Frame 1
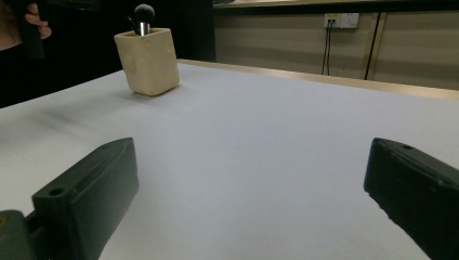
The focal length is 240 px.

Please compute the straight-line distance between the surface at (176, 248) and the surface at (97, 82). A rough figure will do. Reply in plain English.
Best guess: 0.50 metres.
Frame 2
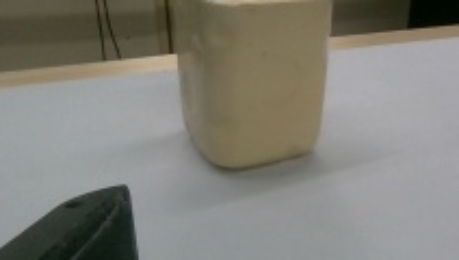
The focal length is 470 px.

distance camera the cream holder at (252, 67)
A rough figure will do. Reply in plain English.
Close to 0.27 metres.
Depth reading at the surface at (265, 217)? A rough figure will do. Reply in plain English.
It's about 0.27 metres away.
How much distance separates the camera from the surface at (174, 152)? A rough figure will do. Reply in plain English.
It's roughly 0.33 metres from the lens.
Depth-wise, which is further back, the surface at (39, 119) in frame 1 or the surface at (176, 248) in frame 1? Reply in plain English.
The surface at (39, 119) in frame 1, by depth.
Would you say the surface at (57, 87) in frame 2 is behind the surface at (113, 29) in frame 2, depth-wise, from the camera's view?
No.
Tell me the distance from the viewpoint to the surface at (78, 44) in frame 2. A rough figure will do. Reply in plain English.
Roughly 1.48 metres.
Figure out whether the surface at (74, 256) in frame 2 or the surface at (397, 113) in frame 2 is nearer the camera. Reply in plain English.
The surface at (74, 256) in frame 2 is nearer.
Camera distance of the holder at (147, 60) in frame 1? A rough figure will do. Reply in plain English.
That's 0.40 metres.
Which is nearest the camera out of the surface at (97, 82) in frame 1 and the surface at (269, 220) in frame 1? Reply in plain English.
Pretty sure it's the surface at (269, 220) in frame 1.
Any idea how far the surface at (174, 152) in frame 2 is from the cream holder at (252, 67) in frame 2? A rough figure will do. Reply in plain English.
I'd say 0.09 metres.
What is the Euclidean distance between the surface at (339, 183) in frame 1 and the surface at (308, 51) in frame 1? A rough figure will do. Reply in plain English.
Approximately 1.40 metres.
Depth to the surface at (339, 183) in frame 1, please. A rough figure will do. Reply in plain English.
About 0.22 metres.
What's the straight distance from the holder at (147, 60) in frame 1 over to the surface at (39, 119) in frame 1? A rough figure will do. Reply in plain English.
Best guess: 0.21 metres.
